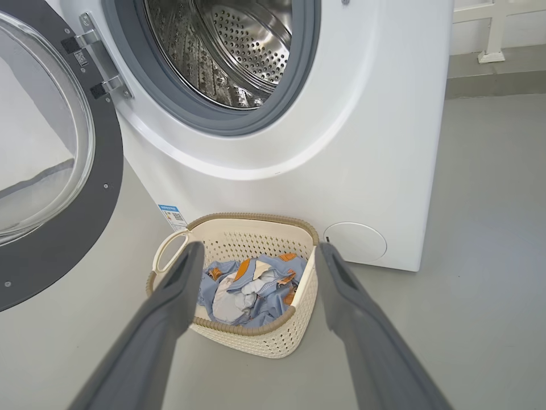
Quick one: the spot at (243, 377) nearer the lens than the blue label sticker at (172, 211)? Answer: yes
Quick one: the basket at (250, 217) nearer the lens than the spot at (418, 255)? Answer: no
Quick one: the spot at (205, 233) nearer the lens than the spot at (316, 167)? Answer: no
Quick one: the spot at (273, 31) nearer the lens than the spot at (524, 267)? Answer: no
